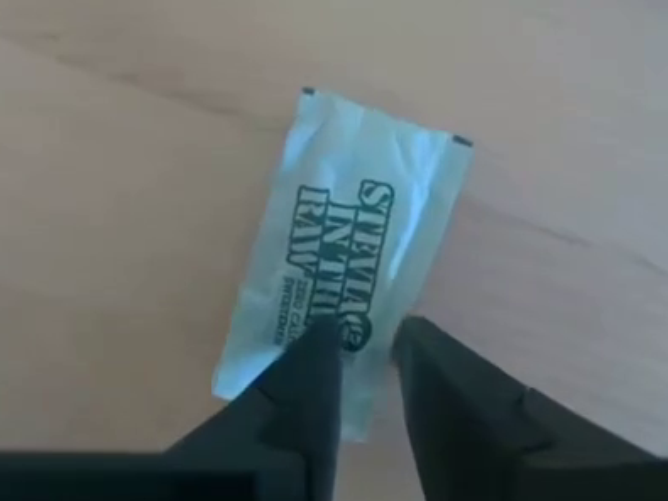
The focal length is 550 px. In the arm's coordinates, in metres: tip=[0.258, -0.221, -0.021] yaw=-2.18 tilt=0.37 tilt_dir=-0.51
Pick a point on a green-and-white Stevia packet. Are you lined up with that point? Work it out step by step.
Green-and-white Stevia packet: pixel (337, 268)
Going straight down, the gripper lands at: (373, 347)
Gap right in the picture ~ -0.007 m
Gap up in the picture ~ 0.016 m
Picture right, in the arm's axes = (cos(yaw), sin(yaw)) = (cos(-2.18), sin(-2.18)) = (-0.572, -0.820)
Picture up, in the arm's axes = (-sin(yaw), cos(yaw)) = (0.820, -0.572)
Move = gap right * picture right + gap up * picture up = -0.007 * (-0.572, -0.820) + 0.016 * (0.820, -0.572) = (0.017, -0.003) m
Target = tip + move = (0.258, -0.221) + (0.017, -0.003) = (0.275, -0.224) m
Distance to move = sqrt(0.017**2 + (-0.003)**2) = 0.017 m
Lined up (within 0.02 m)? 0.017 < 0.02, so yes
